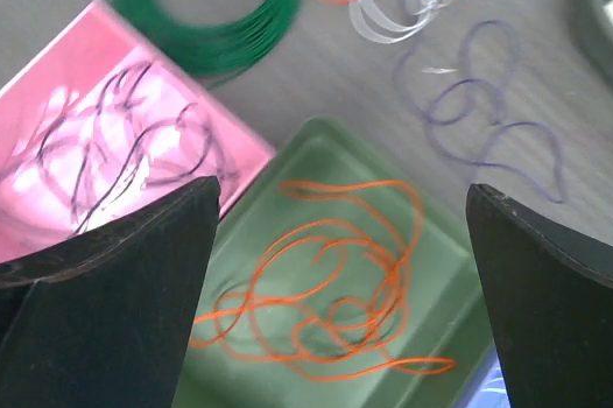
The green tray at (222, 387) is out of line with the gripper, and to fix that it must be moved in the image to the right.
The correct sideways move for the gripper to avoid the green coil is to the right.
